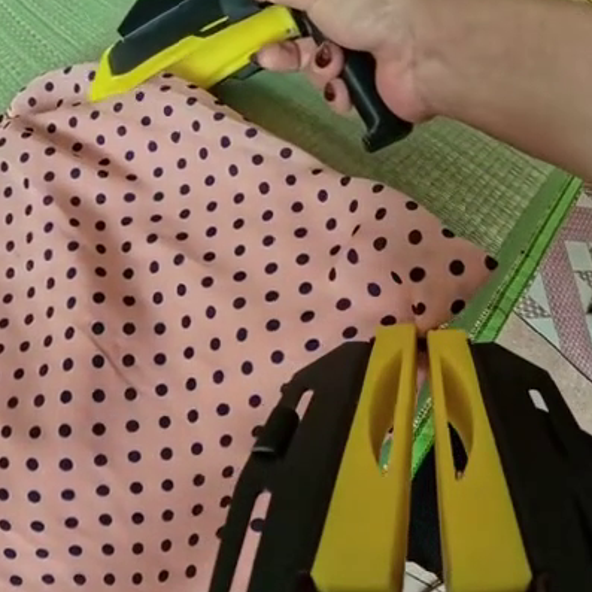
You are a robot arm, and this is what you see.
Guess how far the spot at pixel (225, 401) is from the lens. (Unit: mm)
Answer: 228
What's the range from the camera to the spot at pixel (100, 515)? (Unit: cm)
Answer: 20.1
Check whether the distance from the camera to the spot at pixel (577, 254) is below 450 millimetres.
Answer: no
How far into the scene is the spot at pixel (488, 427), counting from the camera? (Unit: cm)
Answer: 7.9
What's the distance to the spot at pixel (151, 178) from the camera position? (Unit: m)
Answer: 0.285
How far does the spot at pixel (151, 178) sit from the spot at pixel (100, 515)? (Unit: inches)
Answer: 8.3
